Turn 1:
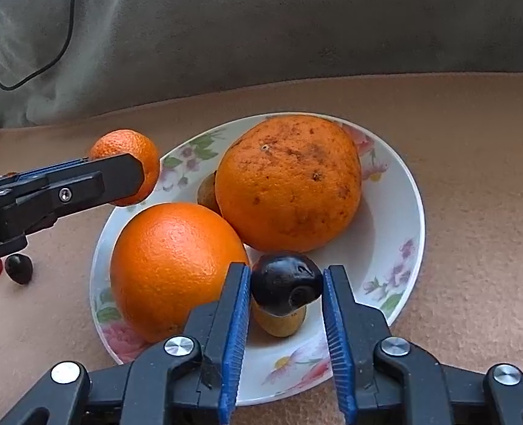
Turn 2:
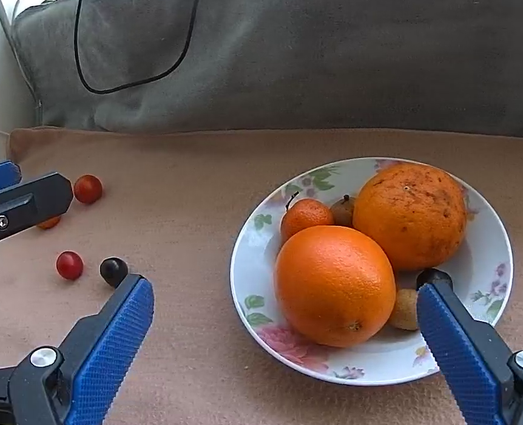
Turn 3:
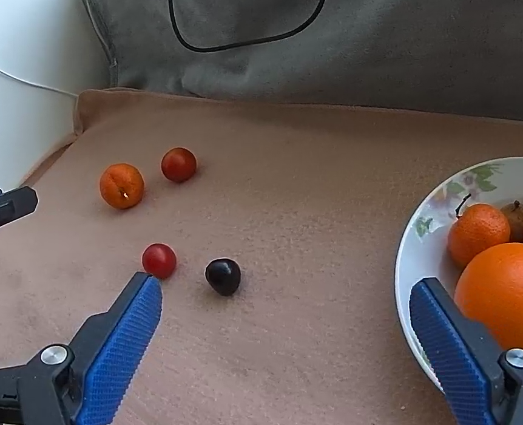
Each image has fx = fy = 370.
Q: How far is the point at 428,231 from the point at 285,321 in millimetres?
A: 99 mm.
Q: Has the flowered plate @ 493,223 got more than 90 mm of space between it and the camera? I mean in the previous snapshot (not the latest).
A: Yes.
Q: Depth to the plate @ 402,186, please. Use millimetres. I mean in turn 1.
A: 170 mm.
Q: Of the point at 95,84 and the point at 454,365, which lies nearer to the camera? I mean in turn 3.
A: The point at 454,365.
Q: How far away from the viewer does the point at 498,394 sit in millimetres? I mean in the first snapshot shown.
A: 57 mm.
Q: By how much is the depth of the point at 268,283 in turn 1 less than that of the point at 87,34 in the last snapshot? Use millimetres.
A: 309 mm.
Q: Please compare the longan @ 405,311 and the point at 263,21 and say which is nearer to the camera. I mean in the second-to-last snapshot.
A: The longan @ 405,311.
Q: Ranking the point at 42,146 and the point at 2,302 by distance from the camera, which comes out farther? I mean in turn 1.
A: The point at 42,146.
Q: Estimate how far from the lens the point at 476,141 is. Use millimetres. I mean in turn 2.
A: 293 mm.
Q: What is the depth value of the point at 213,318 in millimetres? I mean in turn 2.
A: 247 mm.
